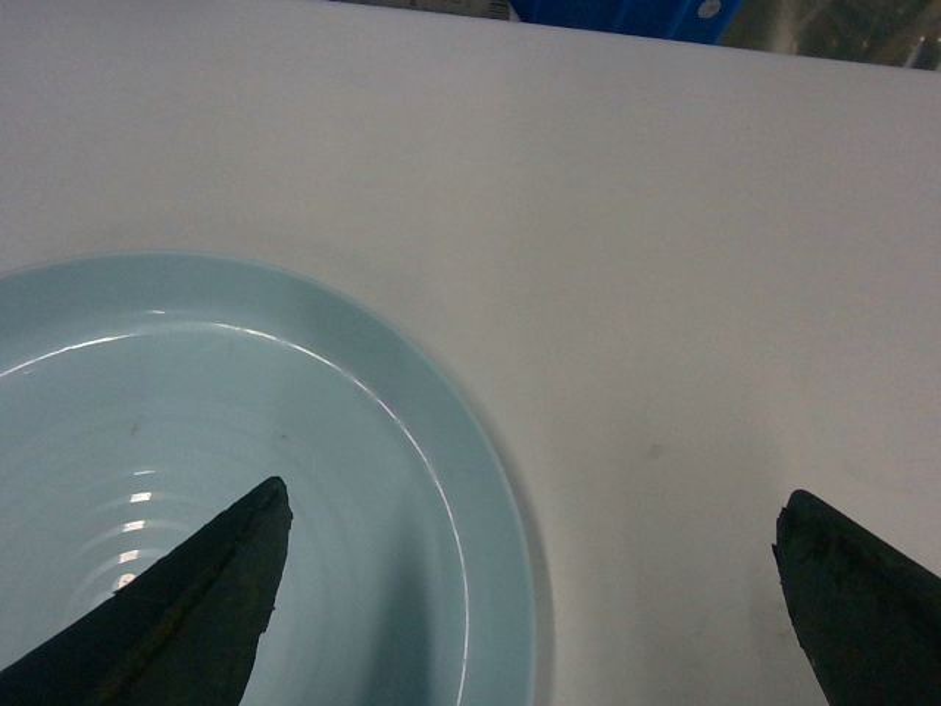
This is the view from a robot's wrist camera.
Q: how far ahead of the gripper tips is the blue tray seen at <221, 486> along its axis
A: roughly 0.036 m
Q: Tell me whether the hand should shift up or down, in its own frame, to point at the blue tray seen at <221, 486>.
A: down
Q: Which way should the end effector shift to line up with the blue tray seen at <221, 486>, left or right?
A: left
